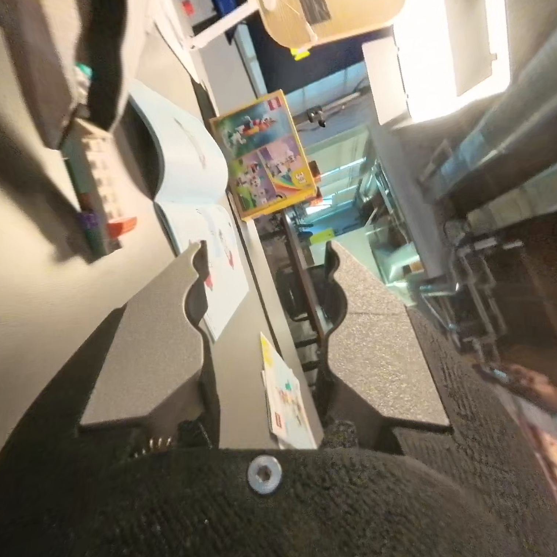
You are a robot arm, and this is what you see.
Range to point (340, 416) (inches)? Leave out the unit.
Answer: 2.9
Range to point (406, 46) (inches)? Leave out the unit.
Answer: 23.8
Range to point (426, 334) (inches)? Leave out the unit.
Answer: 3.3
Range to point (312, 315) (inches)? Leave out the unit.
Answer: 97.3
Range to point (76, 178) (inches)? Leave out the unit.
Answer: 5.3
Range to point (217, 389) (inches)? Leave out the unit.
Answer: 9.2
